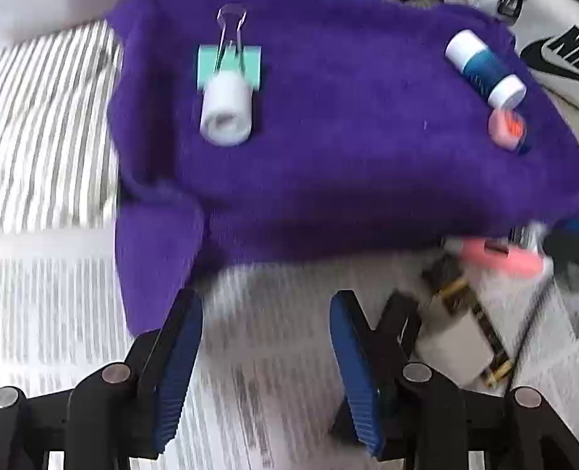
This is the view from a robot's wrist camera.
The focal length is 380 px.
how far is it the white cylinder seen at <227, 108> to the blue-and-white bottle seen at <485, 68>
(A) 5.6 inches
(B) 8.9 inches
B
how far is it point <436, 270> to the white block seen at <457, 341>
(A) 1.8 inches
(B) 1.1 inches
A
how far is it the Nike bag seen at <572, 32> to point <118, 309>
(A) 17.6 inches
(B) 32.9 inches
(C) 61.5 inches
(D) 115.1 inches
A
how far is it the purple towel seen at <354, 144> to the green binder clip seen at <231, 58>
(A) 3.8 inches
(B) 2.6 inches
A
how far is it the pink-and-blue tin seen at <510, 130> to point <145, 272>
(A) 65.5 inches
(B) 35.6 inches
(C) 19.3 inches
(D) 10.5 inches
D
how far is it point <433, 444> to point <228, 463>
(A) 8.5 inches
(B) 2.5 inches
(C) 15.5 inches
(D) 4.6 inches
D
